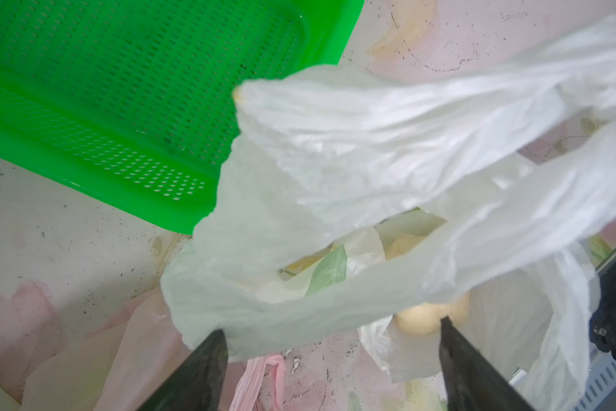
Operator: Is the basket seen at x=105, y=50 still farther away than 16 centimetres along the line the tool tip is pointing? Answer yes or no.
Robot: yes
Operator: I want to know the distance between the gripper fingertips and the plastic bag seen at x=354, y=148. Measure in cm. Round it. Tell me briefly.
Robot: 7 centimetres, roughly.
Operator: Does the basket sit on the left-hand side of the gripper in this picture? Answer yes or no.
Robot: yes
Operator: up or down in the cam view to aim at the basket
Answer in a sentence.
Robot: The gripper should go up.
